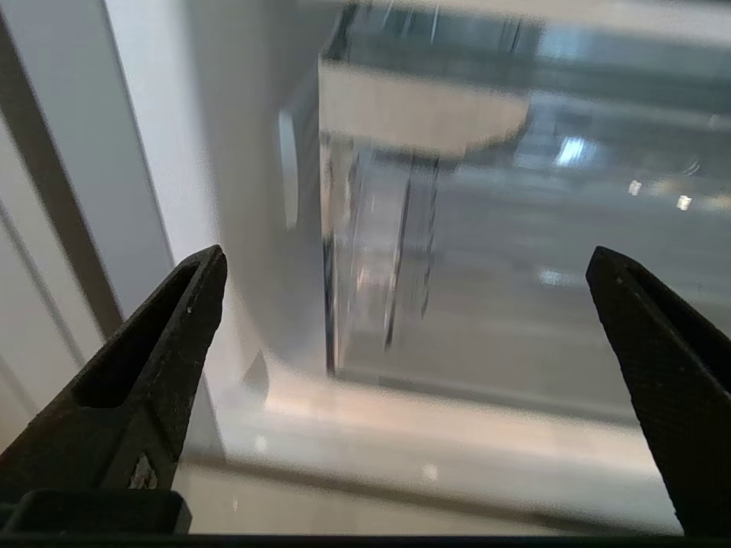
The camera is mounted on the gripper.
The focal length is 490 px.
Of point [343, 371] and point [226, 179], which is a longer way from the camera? point [343, 371]
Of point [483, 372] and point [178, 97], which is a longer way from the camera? point [483, 372]
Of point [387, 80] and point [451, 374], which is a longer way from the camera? point [451, 374]
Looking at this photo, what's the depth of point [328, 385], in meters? around 0.217m
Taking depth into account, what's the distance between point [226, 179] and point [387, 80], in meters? around 0.059m
